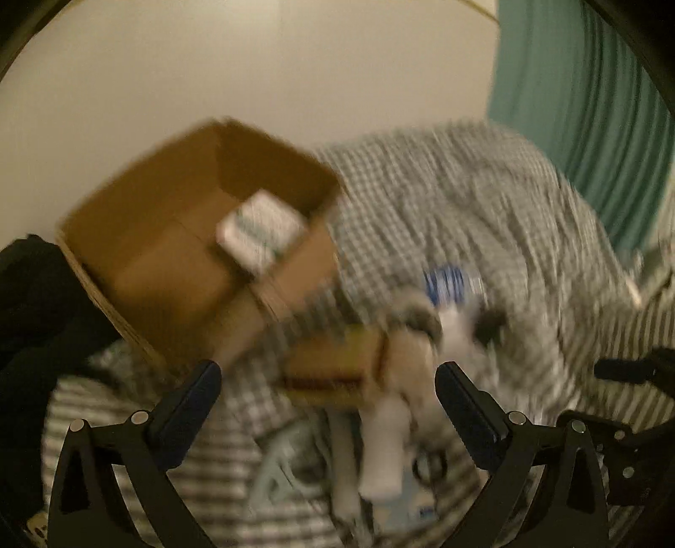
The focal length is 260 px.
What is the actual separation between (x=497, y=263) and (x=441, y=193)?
183mm

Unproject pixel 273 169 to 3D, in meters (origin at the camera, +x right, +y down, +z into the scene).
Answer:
(-0.073, -0.154, 0.308)

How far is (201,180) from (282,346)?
0.895 ft

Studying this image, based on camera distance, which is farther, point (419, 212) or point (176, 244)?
point (419, 212)

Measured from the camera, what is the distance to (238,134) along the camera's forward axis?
0.288 m

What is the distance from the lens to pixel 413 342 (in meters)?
0.237

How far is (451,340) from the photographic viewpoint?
0.266 meters

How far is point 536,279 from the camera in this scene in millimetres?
337

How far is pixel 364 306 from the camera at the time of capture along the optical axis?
333mm

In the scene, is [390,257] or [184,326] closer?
[184,326]

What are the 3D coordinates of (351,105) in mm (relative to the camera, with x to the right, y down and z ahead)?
(47, -409, 479)

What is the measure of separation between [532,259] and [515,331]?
0.171 metres

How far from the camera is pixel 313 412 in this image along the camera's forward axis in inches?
9.82

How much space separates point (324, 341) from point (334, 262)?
0.096m

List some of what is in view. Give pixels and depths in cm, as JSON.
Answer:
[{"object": "white cylindrical bottle", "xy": [386, 451], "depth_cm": 17.4}, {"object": "yellow-and-brown flat carton", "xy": [333, 371], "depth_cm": 22.3}, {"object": "open brown cardboard box", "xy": [177, 235], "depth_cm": 33.3}]

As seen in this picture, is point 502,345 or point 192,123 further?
point 192,123

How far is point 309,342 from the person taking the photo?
286mm

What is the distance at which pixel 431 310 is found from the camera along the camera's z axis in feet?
0.910
